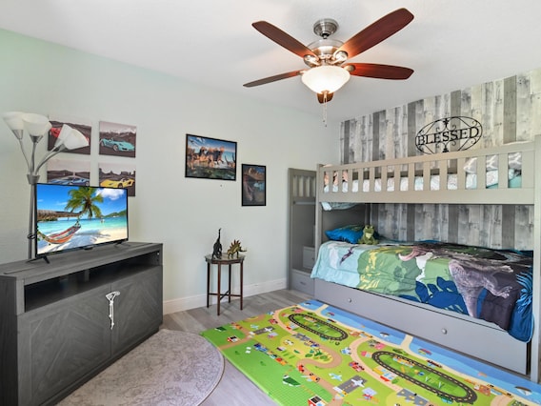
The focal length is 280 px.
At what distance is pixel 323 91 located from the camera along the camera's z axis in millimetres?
1980

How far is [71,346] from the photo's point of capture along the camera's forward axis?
174 centimetres

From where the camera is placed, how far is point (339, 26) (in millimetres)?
2078

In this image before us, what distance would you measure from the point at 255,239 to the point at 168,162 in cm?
144

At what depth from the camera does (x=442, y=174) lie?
2.47 meters

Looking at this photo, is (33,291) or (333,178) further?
(333,178)

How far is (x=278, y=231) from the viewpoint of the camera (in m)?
3.92

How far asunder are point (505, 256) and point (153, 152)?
3.53 m

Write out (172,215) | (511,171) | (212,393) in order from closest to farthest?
(212,393), (511,171), (172,215)

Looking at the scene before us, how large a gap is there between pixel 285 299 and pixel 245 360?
1.41 meters

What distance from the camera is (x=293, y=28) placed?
2132 millimetres

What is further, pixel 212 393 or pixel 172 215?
pixel 172 215

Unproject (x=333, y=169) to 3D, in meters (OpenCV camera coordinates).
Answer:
(0.77, -0.41, 3.43)

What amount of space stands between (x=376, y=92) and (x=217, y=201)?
2.29 meters

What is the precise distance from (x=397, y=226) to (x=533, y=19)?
8.17 feet

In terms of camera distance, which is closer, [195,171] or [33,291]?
[33,291]

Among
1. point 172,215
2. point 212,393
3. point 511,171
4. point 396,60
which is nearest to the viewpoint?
point 212,393

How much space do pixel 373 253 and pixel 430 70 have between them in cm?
188

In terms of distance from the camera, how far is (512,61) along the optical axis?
8.44ft

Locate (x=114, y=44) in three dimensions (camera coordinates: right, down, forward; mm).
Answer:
(-1322, -1349, 2424)

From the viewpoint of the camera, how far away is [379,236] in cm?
373

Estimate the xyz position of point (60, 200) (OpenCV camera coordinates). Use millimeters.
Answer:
(-1397, -17, 1903)

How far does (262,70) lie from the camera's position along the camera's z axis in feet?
9.15
